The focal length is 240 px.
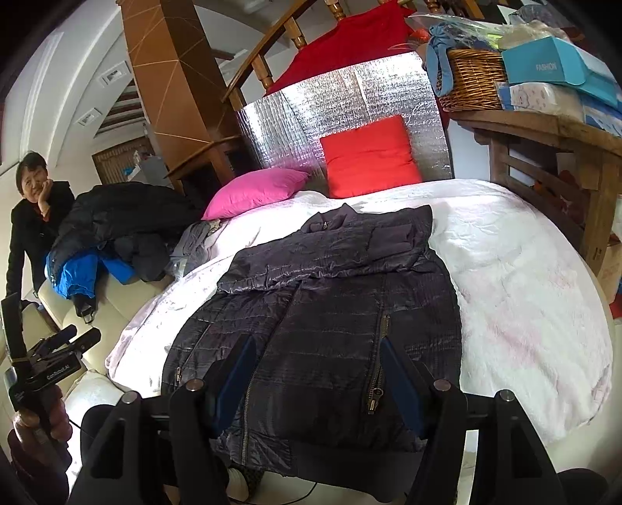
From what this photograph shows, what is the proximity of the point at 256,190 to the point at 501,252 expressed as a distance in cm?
77.8

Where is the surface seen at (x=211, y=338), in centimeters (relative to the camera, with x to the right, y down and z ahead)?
(-19.3, 12.2, 40.4)

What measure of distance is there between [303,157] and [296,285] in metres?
0.941

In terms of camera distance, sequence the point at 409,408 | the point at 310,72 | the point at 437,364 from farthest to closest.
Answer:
the point at 310,72 → the point at 437,364 → the point at 409,408

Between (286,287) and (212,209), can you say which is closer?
(286,287)

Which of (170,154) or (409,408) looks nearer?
(409,408)

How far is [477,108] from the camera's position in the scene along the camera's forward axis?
48.7cm

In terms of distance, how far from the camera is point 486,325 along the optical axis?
0.250 metres

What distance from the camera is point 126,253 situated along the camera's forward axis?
0.674 m

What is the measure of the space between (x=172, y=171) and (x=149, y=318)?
889 millimetres

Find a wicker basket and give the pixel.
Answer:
[474, 78]

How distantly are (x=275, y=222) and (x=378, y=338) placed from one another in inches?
25.44

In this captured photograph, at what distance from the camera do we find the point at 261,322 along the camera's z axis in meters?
0.399

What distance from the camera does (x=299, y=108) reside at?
0.986m

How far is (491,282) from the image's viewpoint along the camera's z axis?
300mm

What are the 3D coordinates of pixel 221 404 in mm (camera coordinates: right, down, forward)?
(-32, 45, 69)

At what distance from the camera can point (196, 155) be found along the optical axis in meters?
1.024

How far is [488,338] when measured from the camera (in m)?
0.234
